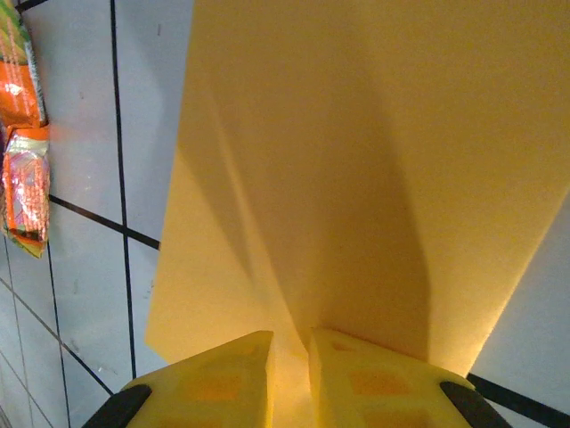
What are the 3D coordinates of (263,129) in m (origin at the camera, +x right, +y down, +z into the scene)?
(-0.006, -0.023, 0.092)

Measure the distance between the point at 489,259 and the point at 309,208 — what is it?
0.040 meters

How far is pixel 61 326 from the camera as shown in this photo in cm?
22.9

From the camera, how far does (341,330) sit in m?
0.087

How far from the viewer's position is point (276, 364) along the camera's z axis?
0.337 ft

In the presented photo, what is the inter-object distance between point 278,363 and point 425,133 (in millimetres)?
74

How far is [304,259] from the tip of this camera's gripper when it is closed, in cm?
2.4

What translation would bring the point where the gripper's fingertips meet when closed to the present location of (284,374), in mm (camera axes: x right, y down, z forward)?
(-2, 11, 9)

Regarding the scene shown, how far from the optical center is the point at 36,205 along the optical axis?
186 mm

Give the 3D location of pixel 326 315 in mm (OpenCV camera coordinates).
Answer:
(11, 25, 89)

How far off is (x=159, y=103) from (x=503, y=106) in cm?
10.3

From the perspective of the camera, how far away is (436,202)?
0.222 ft

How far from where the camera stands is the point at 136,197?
0.140 meters

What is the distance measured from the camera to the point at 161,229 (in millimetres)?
132

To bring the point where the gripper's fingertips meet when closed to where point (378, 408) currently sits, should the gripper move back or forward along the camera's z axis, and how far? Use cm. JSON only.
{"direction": "back", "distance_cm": 3.6}

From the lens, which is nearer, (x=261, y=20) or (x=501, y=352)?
(x=501, y=352)

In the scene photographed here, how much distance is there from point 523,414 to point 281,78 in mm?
86

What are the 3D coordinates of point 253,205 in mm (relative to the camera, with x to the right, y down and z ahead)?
(-9, -3, 98)

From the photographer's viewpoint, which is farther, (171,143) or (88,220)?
(88,220)

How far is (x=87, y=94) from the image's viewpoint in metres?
0.153

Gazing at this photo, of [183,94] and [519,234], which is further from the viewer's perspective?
[183,94]

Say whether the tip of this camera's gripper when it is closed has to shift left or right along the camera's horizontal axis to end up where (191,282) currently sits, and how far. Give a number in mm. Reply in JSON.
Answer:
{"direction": "left", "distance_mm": 34}

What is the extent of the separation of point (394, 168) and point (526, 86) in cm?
2.5

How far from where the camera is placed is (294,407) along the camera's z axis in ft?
0.330

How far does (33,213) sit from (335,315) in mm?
179

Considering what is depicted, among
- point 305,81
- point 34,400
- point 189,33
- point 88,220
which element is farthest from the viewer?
point 34,400

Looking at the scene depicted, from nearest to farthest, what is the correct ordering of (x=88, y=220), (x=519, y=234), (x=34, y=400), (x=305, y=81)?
1. (x=519, y=234)
2. (x=305, y=81)
3. (x=88, y=220)
4. (x=34, y=400)
